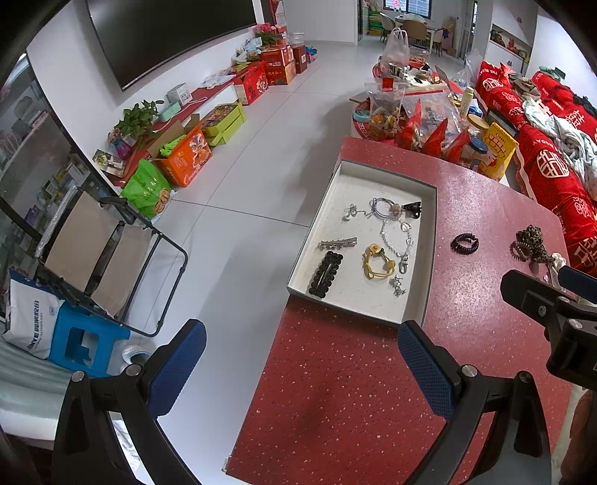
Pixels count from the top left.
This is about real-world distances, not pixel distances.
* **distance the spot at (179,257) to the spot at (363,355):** 106.2cm
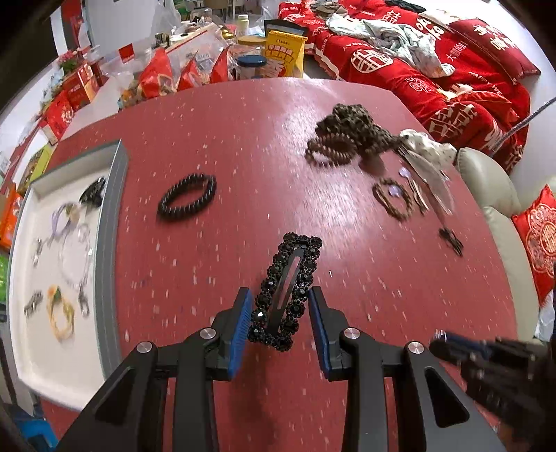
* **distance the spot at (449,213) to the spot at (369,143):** 14.8cm
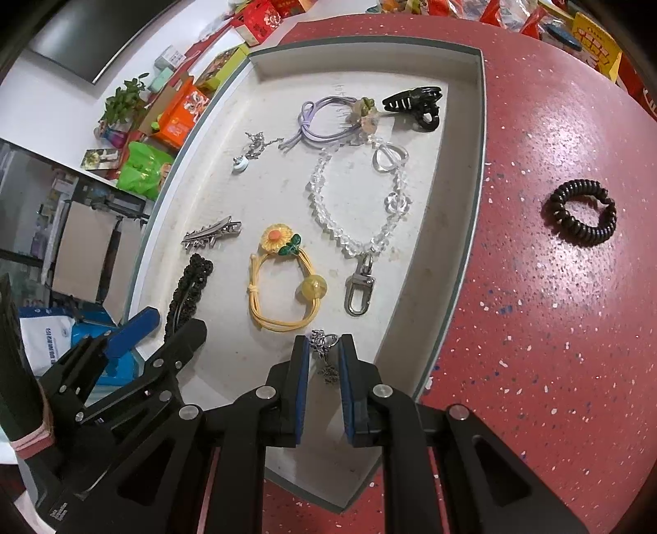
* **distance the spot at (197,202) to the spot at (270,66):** 15.2cm
